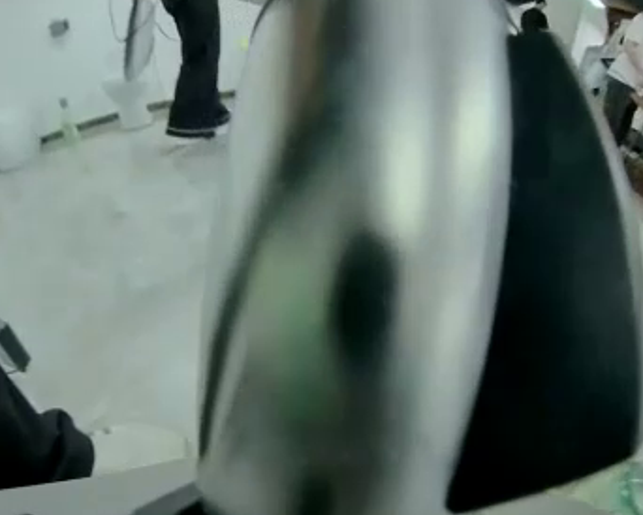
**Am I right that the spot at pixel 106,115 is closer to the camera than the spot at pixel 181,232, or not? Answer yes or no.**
No.

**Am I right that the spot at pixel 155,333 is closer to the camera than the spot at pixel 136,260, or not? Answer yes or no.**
Yes.

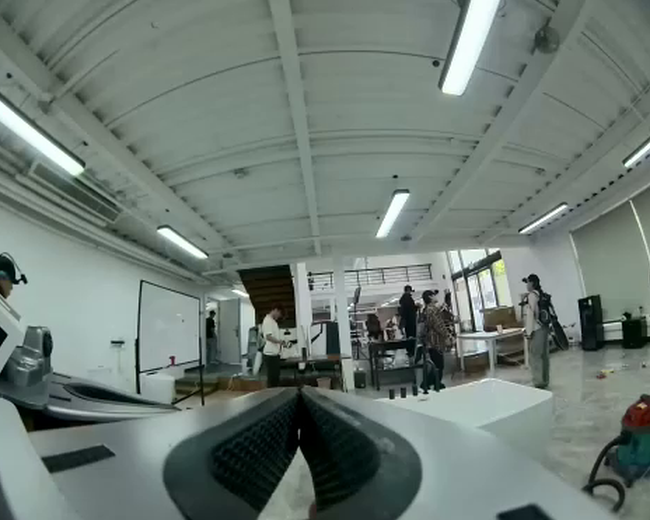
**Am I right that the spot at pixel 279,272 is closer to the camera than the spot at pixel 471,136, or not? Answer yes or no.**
No.

